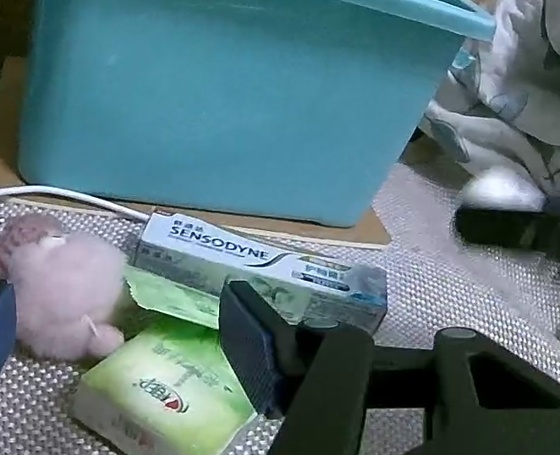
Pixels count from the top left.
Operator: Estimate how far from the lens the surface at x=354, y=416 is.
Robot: Roughly 0.081 m from the viewpoint.
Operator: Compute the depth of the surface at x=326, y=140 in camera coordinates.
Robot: 0.348 m, roughly.
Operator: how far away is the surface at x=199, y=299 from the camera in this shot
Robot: Roughly 0.252 m from the viewpoint.
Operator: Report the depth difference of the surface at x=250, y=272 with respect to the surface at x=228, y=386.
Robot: 0.065 m farther.
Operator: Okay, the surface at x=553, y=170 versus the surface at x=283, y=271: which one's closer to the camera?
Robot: The surface at x=283, y=271 is nearer.
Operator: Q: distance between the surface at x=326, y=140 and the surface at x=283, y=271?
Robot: Close to 0.090 m.
